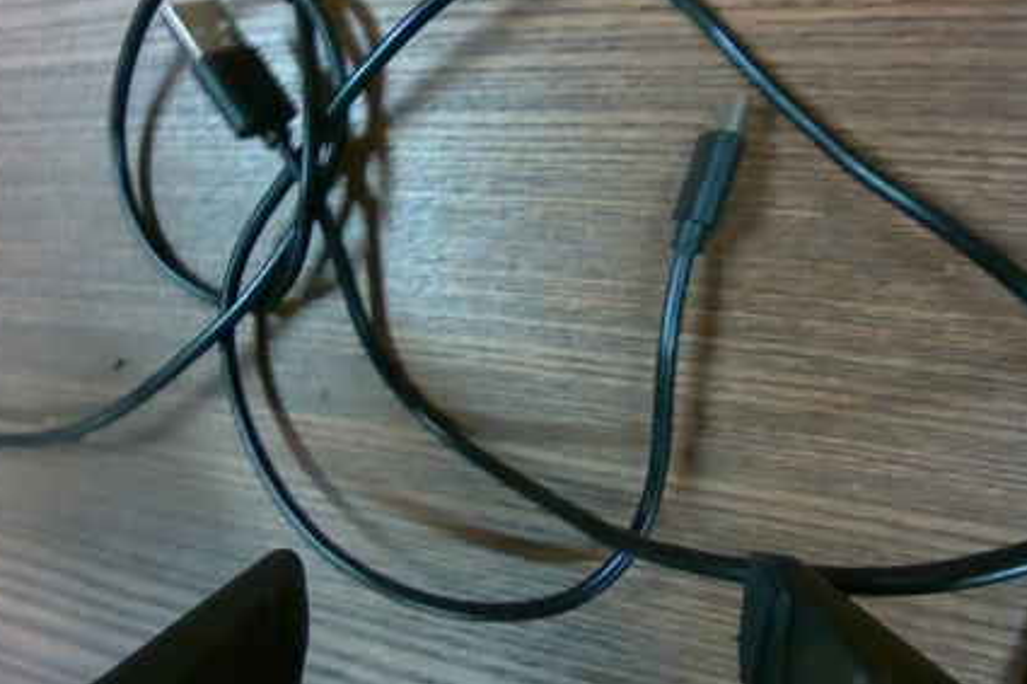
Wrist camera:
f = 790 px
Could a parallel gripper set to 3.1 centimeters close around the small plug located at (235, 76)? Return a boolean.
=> True
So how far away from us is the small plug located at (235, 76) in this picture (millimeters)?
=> Close to 161 millimeters.
